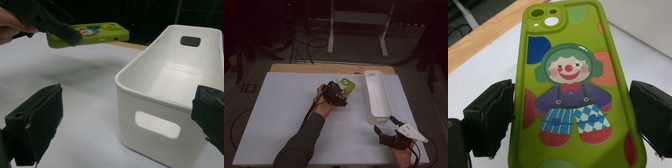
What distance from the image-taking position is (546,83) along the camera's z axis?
3.77 inches

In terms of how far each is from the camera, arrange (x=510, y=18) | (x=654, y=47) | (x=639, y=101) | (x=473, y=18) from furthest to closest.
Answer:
(x=473, y=18) → (x=510, y=18) → (x=654, y=47) → (x=639, y=101)

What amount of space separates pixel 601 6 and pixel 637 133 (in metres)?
0.105

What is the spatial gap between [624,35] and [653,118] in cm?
19.2

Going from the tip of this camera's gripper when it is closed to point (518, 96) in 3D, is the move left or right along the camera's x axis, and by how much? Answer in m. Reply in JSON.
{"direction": "left", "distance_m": 0.032}

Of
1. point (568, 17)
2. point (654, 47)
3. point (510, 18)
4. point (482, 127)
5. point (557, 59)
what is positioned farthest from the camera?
point (510, 18)

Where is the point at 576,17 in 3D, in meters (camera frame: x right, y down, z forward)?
(0.014, -0.055, 0.127)

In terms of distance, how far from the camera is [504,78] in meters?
0.239

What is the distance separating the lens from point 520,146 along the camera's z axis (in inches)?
3.19

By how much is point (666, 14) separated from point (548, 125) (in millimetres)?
174

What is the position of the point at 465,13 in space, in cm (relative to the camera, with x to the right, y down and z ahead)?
(-86.6, -64.2, 135.6)

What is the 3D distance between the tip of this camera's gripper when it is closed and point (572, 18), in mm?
64

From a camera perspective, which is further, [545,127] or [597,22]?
[597,22]

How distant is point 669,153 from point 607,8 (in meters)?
0.215

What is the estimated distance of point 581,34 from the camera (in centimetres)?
11.4

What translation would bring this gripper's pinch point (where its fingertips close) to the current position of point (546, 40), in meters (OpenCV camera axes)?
(-0.017, -0.041, 0.001)

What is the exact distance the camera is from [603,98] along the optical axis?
90mm

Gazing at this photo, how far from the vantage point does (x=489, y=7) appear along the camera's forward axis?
144.1 cm

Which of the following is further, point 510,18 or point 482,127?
point 510,18

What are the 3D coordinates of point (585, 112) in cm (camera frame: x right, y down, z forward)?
(1.4, 1.7, 8.7)

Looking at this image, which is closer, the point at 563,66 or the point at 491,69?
the point at 563,66

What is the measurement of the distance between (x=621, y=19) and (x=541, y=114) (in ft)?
0.651

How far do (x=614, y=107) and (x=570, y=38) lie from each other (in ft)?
0.191

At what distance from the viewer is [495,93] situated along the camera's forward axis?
7.4cm

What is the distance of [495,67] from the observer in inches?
9.94

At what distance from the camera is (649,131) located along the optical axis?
2.93 inches

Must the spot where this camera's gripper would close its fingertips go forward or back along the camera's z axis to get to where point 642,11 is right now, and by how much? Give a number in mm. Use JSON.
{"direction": "forward", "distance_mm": 71}
